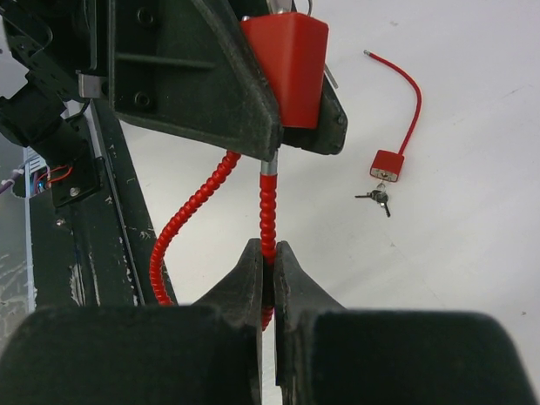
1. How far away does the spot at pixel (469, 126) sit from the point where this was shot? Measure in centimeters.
approximately 43.1 cm
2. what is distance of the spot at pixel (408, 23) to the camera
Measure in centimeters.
approximately 57.4 cm
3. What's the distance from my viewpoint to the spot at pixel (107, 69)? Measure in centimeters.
approximately 14.1 cm
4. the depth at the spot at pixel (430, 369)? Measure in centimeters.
approximately 3.0 cm
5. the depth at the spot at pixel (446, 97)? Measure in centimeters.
approximately 46.7 cm
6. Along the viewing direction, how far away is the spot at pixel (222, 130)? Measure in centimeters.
approximately 10.5 cm
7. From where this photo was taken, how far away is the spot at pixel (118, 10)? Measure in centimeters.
approximately 12.2 cm
